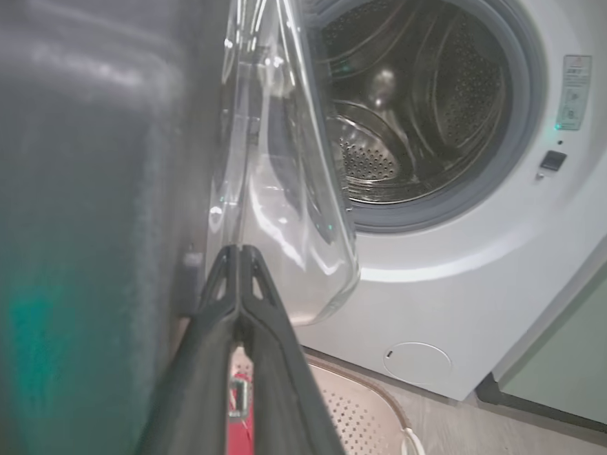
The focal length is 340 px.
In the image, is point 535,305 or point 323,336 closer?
point 535,305

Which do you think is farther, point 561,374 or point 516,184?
point 561,374

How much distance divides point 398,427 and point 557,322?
0.292 m

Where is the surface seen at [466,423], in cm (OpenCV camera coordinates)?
(30.0, 36.5, 68.2)

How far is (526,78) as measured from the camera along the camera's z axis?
398mm

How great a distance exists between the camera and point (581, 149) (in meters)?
0.430

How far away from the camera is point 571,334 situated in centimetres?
55.9

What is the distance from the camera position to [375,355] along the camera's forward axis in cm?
66.7

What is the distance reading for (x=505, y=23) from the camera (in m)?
0.373

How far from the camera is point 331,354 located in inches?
27.24

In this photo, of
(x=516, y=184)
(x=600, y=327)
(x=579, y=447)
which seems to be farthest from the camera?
(x=579, y=447)

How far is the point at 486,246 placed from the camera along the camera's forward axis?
0.515 meters

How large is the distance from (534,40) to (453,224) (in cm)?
23.7

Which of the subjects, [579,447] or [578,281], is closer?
[578,281]

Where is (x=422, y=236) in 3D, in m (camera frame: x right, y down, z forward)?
(0.173, 0.013, 0.535)

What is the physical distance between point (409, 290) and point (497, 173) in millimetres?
213

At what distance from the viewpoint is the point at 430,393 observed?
71.8 centimetres

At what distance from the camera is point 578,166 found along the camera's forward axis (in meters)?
0.438

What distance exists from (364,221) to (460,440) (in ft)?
1.458

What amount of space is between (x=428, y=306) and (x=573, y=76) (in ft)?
1.167

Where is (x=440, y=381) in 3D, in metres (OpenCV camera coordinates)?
(0.246, 0.280, 0.665)

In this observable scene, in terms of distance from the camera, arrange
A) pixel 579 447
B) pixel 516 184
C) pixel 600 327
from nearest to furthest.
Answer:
pixel 516 184 < pixel 600 327 < pixel 579 447

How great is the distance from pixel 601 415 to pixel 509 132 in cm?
55.0
